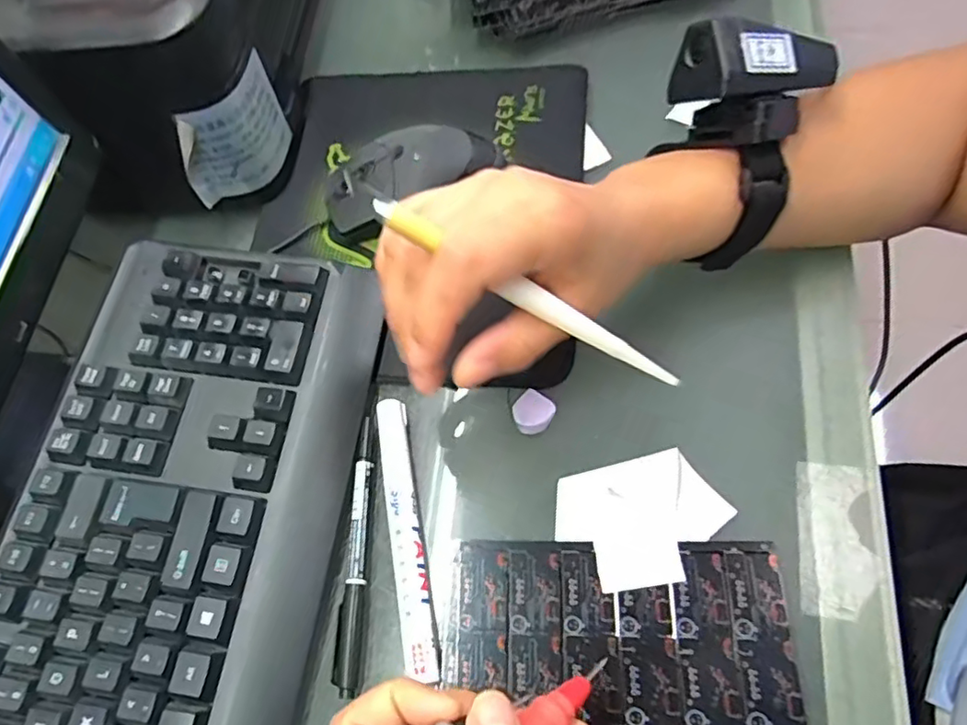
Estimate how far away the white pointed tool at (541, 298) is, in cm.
23.3
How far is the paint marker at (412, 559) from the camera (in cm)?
30.1
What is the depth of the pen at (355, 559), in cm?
30.4
